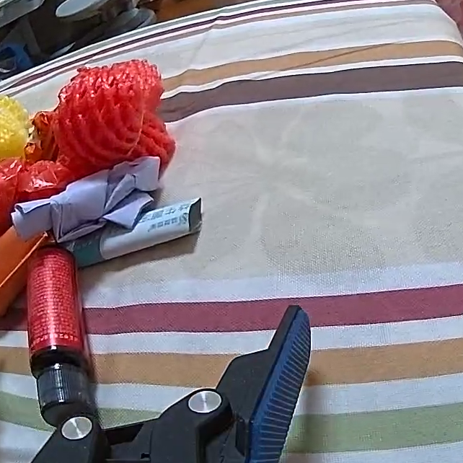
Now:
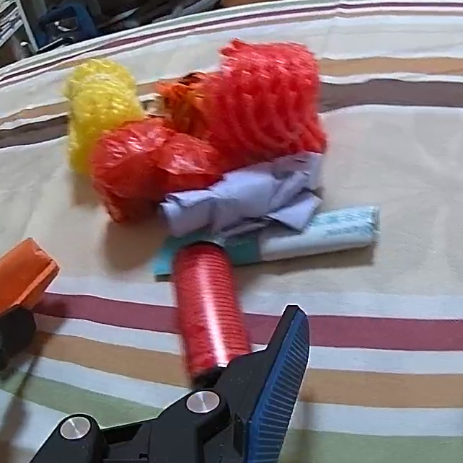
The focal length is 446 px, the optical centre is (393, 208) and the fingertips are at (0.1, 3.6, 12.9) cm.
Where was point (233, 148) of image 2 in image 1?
[78, 163]
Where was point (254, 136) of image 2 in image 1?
[93, 150]
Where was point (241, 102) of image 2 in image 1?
[77, 122]
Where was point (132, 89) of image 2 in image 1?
[22, 121]
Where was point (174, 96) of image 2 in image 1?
[40, 124]
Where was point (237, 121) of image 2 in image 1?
[76, 139]
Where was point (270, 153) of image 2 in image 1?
[110, 162]
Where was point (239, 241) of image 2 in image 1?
[84, 244]
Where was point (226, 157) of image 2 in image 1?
[73, 172]
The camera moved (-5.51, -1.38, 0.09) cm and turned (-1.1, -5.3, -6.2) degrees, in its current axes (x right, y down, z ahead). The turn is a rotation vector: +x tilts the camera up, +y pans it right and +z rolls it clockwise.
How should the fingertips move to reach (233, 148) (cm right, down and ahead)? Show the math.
Match in image 1: (78, 163)
Lens distortion: too large to triangulate
Estimated depth ≈ 16.5 cm
Right of the camera ≈ -6.3 cm
Down from the camera ≈ -2.3 cm
Offset = (right, down, depth) − fingertips = (-6.3, -2.3, 16.5) − (0.1, 3.6, 12.9) = (-6.4, -5.9, 3.6) cm
Would closing now pinch that exact spot? no
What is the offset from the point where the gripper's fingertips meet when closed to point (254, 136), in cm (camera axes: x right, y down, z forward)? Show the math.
Match in image 1: (93, 150)
Lens distortion: too large to triangulate
Estimated depth ≈ 16.1 cm
Right of the camera ≈ -5.2 cm
Down from the camera ≈ -2.7 cm
Offset = (right, down, depth) − fingertips = (-5.2, -2.7, 16.1) − (0.1, 3.6, 12.9) = (-5.3, -6.3, 3.2) cm
Would closing now pinch that exact spot? no
